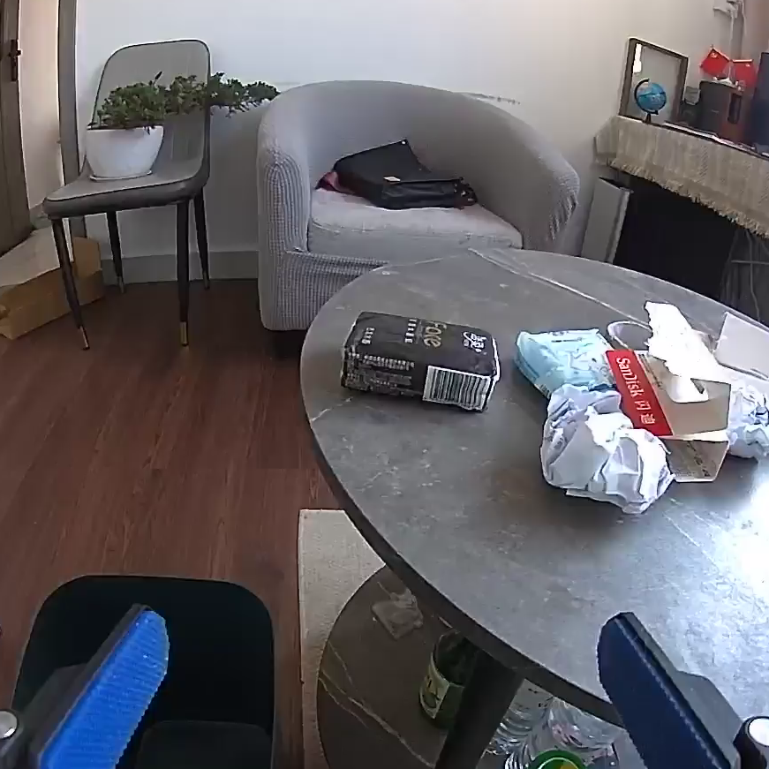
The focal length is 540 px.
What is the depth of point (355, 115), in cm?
129.8
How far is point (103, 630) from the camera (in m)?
0.474
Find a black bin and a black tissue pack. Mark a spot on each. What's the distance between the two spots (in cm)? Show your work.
Black bin: at (172, 724), depth ≈ 59.4 cm
Black tissue pack: at (421, 362), depth ≈ 24.8 cm
Difference across the image ≈ 47.2 cm
Depth difference = 59.4 - 24.8 = 34.6 cm
Straight-line distance = √(difference across the image² + depth difference²) = √(47.2² + 34.6²) = 58.5 cm
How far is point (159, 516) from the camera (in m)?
0.883
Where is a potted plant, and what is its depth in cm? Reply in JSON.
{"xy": [128, 132], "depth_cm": 106.1}
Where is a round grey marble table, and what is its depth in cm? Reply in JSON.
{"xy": [737, 583], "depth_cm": 18.4}
